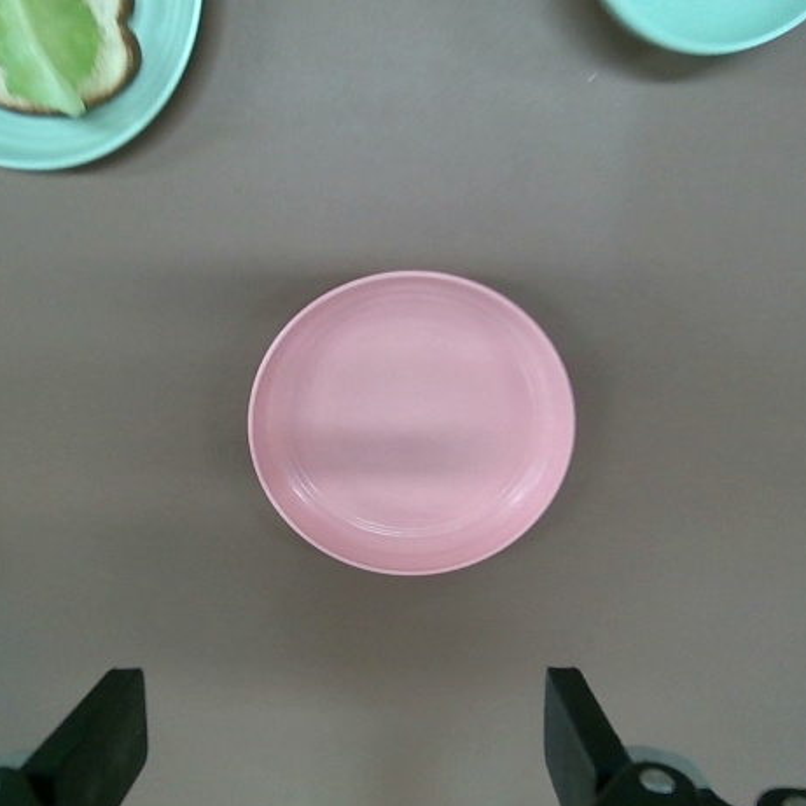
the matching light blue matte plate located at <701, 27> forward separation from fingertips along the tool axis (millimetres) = 195
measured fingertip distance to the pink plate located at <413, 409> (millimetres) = 278
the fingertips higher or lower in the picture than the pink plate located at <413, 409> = lower
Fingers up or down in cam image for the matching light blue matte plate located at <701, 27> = up
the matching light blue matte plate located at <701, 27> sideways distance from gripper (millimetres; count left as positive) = -166
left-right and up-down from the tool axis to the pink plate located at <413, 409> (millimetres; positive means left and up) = [-25, 50]
